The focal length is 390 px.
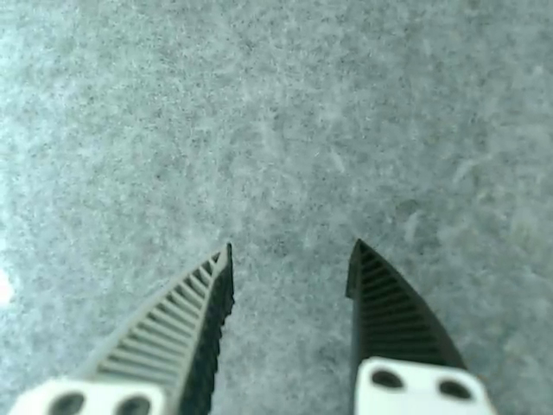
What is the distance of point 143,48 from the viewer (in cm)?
16.5

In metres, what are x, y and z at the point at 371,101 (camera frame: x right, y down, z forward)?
(0.042, -0.041, 0.160)

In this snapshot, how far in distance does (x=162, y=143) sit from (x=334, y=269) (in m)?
0.085

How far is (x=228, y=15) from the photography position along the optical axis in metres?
0.167

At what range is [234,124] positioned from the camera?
0.524ft

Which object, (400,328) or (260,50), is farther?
(260,50)

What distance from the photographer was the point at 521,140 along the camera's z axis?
15.7 centimetres

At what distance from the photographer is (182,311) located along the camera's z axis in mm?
97

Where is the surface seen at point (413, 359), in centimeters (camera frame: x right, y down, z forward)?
(3.1, 3.3, 8.3)

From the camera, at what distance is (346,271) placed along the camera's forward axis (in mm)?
152

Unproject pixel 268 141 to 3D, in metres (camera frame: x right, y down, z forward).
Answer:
(0.000, -0.025, 0.158)

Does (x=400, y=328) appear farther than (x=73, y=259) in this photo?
No

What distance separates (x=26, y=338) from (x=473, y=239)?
17.8cm

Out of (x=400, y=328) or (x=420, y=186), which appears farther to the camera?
(x=420, y=186)

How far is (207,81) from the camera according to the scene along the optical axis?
163 millimetres

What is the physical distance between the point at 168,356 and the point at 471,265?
12.1cm

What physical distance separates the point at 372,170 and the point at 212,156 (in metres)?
0.064

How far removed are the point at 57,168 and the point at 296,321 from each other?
11.3 centimetres

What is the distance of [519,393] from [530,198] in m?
0.075

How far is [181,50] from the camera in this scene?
6.49 inches

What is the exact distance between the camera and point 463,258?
15.2cm
